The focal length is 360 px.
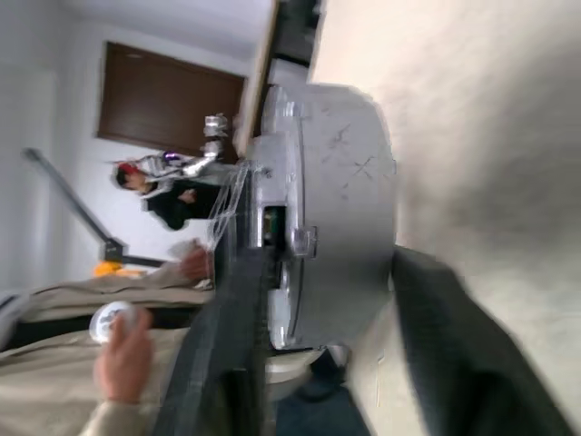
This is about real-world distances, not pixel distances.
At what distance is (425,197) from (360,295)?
0.494 ft

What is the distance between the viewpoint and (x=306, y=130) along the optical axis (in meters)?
0.090

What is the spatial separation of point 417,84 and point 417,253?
0.197 metres

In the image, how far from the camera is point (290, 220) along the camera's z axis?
8.7cm

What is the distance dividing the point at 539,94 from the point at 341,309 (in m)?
0.134

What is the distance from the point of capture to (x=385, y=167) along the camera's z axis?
88mm

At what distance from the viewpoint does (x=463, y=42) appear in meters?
0.204

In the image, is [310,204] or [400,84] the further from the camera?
[400,84]

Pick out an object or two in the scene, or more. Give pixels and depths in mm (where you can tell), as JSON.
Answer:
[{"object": "motor housing", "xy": [327, 200], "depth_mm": 83}, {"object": "person", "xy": [128, 353]}, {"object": "dark door", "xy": [168, 94]}]

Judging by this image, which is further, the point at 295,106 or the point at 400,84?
the point at 400,84

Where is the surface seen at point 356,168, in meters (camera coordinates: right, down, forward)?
(0.017, -0.012, 0.086)

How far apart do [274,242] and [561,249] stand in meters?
0.113

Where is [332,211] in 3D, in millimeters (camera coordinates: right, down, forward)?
(11, -1, 82)

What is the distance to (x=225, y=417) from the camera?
0.058 m

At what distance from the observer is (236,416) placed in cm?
6.0

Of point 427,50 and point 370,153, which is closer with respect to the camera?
point 370,153

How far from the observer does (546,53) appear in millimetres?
151

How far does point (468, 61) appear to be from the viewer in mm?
197
